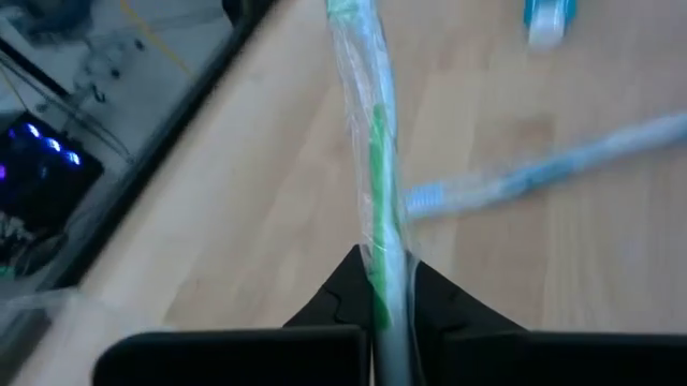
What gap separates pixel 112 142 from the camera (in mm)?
2229

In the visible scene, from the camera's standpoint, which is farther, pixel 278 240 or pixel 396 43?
pixel 396 43

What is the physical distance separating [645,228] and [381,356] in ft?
0.57

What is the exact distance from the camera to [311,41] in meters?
0.39

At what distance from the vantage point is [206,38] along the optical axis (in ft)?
8.62

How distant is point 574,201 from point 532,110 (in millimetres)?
73

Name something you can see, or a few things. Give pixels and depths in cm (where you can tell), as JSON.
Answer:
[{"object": "wrapped toothbrush", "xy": [383, 281], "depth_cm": 8.0}, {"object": "clear wrapper", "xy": [369, 128]}]

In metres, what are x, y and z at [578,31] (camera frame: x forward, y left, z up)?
(0.257, -0.173, 0.123)

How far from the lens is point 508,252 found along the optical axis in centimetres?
18.8

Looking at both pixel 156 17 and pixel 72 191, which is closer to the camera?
pixel 72 191

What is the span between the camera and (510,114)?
0.780 feet

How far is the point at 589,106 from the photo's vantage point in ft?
0.72

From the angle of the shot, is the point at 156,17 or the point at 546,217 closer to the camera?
the point at 546,217

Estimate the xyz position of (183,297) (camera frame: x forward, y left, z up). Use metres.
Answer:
(0.249, 0.118, -0.073)

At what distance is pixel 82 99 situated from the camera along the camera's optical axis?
2651mm

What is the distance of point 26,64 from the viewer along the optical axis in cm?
250.5

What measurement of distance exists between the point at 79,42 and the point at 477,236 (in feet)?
12.92

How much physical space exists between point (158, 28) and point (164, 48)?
535 mm
